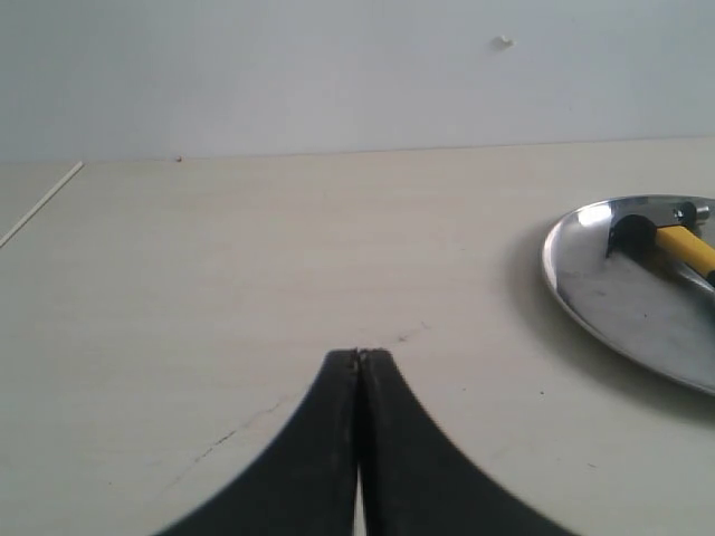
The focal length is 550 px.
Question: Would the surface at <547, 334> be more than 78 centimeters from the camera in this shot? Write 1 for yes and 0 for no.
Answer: 0

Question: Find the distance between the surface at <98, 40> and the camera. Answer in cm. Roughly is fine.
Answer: 62 centimeters

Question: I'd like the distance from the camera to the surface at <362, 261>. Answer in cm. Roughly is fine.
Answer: 48 centimeters

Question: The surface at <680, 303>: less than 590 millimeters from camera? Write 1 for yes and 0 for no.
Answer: 1

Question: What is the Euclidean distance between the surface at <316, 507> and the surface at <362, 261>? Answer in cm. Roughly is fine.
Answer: 42 centimeters

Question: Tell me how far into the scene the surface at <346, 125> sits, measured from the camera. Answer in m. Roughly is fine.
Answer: 0.67 meters

